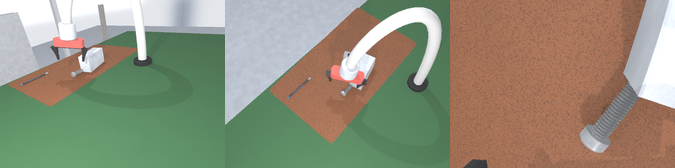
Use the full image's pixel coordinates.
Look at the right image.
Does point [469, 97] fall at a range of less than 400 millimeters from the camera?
yes

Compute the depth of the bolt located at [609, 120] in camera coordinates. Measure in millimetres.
~158 millimeters

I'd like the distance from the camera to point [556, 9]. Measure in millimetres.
~169 millimeters

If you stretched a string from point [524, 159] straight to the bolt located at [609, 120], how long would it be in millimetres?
~98 millimeters

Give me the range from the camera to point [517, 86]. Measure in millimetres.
~188 millimeters

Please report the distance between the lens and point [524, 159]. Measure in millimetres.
~202 millimeters

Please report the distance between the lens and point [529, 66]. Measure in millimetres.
~182 millimeters

